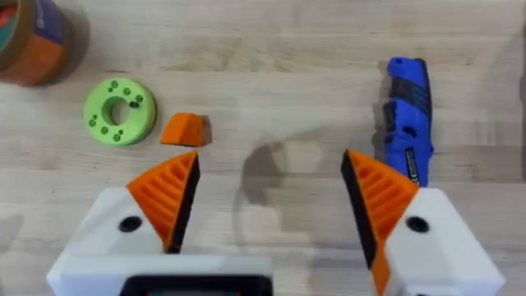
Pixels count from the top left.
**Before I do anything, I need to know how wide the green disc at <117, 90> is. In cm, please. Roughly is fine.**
9 cm

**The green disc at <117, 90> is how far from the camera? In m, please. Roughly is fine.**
0.38 m

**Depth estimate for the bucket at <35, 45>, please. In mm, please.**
345 mm

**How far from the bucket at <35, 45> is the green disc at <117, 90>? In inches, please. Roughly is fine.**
4 in

